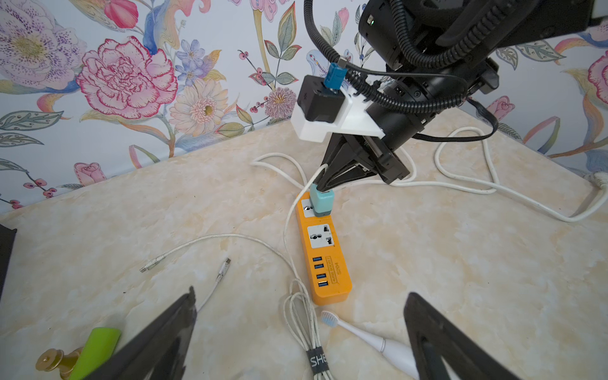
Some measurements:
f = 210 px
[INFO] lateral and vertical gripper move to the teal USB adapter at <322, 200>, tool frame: right 1in / down 3in
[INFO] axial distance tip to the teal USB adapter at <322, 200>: 8in
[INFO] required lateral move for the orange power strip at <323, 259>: right
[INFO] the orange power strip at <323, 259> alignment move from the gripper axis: right 1in / down 5in
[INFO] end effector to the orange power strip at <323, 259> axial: 6in
